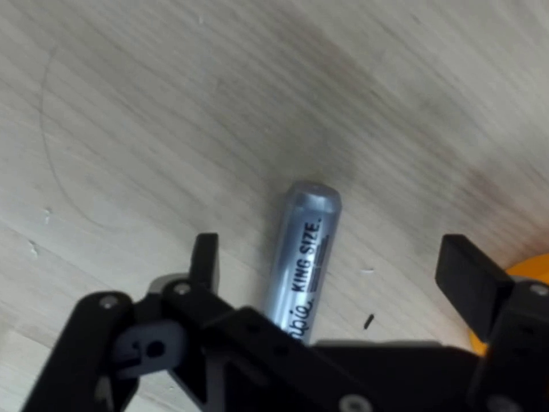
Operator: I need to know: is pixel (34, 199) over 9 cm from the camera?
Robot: yes
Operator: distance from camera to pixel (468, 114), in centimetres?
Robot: 15.8 cm
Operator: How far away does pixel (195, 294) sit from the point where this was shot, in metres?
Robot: 0.112 m
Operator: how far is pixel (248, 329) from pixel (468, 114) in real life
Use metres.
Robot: 0.118 m
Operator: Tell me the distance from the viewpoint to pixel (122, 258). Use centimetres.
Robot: 16.6 cm
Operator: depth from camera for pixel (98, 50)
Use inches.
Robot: 5.4 in
